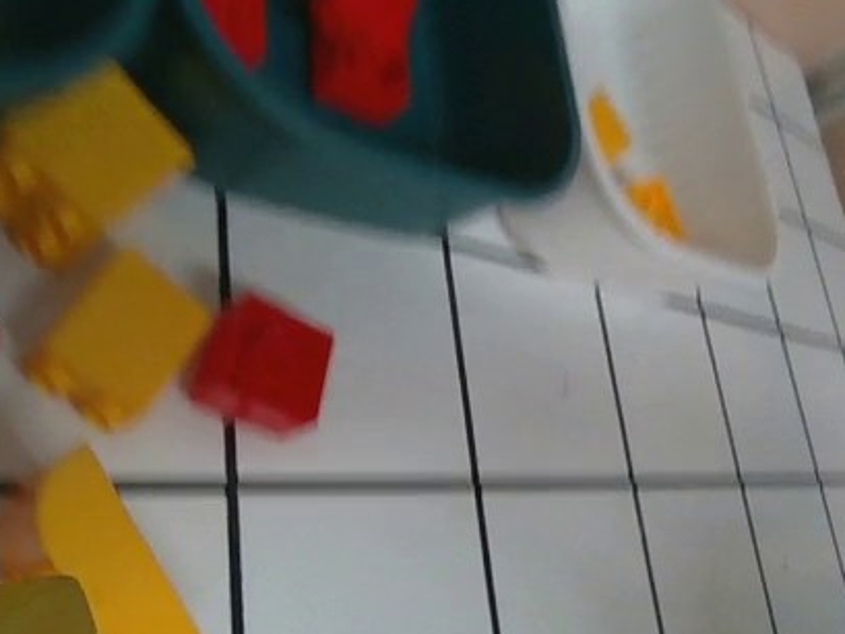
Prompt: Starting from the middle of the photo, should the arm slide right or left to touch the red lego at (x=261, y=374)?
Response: left

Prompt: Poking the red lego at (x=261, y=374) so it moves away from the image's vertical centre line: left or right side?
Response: right

